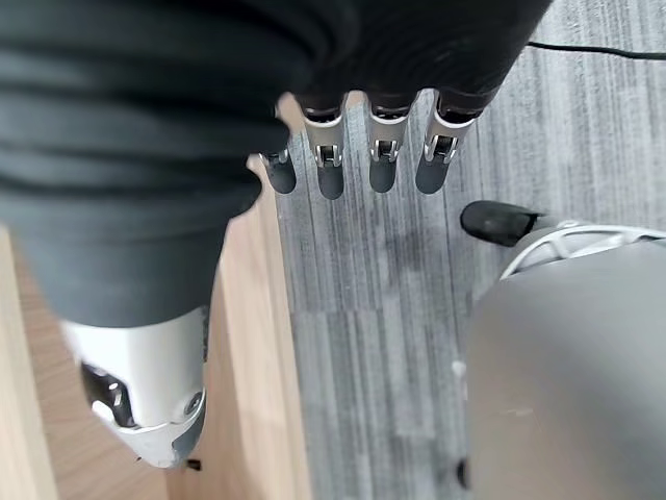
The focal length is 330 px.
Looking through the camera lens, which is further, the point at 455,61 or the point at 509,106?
the point at 509,106

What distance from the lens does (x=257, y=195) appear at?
68mm

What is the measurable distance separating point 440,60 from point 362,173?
0.589 m

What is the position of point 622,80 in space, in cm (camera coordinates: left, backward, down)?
(-45.6, -48.1, -27.4)

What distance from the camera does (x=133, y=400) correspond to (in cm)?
7.0

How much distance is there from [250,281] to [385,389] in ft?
1.140

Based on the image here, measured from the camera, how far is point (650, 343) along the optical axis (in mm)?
117

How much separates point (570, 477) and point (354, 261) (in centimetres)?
55.6

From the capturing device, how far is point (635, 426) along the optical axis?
98 millimetres

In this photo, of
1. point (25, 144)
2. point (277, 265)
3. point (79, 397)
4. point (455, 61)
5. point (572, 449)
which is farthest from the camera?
point (277, 265)

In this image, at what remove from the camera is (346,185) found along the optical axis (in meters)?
0.649

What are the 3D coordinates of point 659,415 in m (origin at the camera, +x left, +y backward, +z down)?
(-0.102, -0.096, 0.044)

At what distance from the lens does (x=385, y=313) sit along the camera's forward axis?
640 millimetres

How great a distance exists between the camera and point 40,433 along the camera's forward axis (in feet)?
1.076

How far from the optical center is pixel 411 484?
0.644 m

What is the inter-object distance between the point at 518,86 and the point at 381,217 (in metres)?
0.296

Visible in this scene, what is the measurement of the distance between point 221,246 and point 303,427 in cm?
74.0

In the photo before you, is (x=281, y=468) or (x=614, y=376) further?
(x=281, y=468)

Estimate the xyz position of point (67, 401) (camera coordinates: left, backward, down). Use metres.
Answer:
(0.253, -0.340, 0.139)

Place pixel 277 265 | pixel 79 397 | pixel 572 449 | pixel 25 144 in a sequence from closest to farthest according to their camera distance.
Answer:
pixel 25 144, pixel 572 449, pixel 79 397, pixel 277 265

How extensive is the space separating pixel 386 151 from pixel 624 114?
56.1cm

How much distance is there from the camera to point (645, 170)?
479 millimetres
